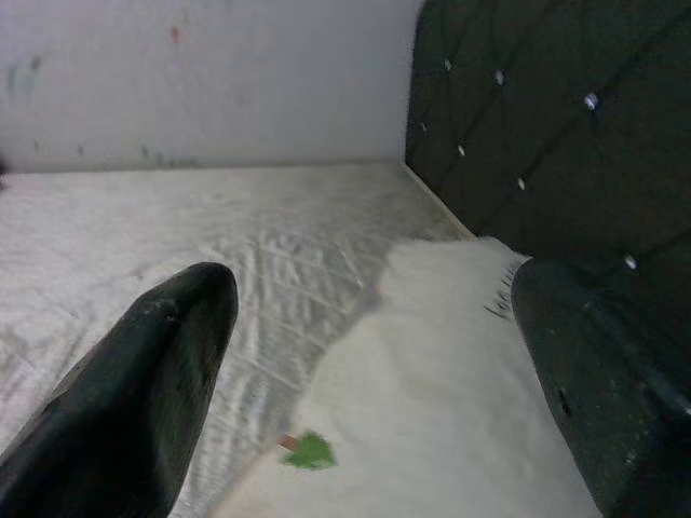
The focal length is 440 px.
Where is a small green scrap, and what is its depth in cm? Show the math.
Location: (312, 450)
Endpoints: (287, 450), (332, 450)
Span in pixels = 332 − 287 = 45 px
Real span ≈ 4.0 cm
Depth = focal length × real span / span in pixels = 440 × 4.0 / 45 = 39.1 cm
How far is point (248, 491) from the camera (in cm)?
36.5
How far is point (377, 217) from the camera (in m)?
1.071
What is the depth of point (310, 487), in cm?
35.1
